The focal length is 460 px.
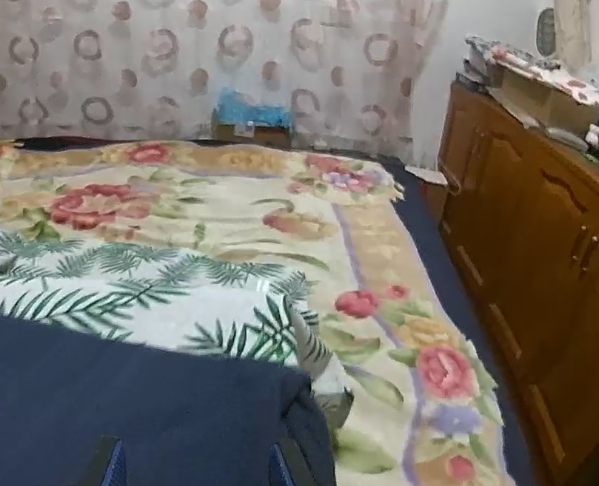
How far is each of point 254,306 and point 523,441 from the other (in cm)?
54.2

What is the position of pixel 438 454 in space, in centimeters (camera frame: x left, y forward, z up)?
(-19.7, 54.1, -26.5)

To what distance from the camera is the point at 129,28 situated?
5.698ft

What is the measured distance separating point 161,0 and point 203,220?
126.7 centimetres

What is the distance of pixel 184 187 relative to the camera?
3.724 ft

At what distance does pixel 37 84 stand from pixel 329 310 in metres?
1.818

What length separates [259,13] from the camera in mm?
1775

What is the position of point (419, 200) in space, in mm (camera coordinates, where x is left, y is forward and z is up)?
(-344, 1275, 128)

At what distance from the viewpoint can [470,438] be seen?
575mm

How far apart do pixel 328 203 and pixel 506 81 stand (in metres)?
0.953

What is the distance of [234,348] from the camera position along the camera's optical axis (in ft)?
0.936

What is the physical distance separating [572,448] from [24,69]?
2.502 metres

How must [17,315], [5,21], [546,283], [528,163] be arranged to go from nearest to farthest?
[17,315] < [546,283] < [528,163] < [5,21]

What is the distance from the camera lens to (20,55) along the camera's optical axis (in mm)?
1705

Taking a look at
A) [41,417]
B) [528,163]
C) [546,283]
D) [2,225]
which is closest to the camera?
[41,417]

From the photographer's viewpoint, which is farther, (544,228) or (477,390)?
(544,228)

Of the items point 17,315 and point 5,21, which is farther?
point 5,21

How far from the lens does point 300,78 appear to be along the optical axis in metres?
1.908

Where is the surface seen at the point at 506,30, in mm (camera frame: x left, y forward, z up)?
(-1012, 1827, 1022)

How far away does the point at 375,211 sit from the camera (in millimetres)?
1145

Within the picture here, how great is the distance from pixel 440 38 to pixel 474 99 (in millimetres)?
337

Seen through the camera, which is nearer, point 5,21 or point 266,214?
point 266,214

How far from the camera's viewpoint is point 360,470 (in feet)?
1.640
